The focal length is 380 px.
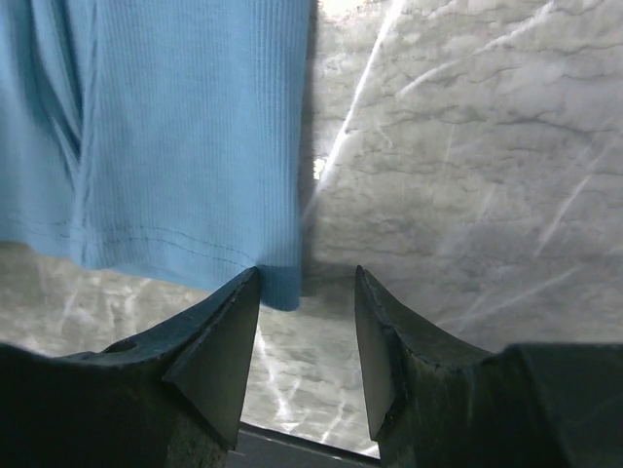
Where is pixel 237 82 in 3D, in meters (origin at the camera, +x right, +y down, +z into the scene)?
(-0.028, -0.051, 0.131)

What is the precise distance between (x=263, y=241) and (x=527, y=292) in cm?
9.8

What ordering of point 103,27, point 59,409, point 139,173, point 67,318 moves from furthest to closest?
point 67,318
point 139,173
point 103,27
point 59,409

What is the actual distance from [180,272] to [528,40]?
15.4cm

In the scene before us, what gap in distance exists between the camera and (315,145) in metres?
0.136

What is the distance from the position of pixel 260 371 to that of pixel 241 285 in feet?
0.260

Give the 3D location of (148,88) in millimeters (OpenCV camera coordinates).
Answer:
(-63, -53, 139)

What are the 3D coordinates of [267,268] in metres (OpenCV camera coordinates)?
(-0.021, 0.014, 0.151)

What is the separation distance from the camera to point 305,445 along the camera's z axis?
0.197 m

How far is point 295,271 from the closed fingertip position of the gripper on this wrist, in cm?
0.5

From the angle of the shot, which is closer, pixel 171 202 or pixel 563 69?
pixel 563 69

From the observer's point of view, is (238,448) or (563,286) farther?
(238,448)

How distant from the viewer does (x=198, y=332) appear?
0.282 ft

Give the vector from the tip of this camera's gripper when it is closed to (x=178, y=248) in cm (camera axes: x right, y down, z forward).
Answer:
(-5.5, -1.2, 1.3)

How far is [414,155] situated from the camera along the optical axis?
0.420 feet

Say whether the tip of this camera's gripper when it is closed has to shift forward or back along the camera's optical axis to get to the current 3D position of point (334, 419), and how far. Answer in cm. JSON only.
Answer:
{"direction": "forward", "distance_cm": 3.6}

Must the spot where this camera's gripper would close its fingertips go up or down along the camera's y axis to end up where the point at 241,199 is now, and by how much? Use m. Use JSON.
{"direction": "up", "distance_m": 0.031}

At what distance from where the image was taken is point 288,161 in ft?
0.441

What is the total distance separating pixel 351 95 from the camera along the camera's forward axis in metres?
0.126

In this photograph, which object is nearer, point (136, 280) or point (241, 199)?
point (241, 199)

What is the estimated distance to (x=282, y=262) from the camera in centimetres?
14.9

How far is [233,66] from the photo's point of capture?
0.130 metres

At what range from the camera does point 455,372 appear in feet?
0.143

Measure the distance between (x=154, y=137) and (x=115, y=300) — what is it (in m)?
0.095

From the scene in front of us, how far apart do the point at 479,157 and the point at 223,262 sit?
0.347ft

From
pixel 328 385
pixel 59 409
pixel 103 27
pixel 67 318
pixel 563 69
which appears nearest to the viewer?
pixel 59 409

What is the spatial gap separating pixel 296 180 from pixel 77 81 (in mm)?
94
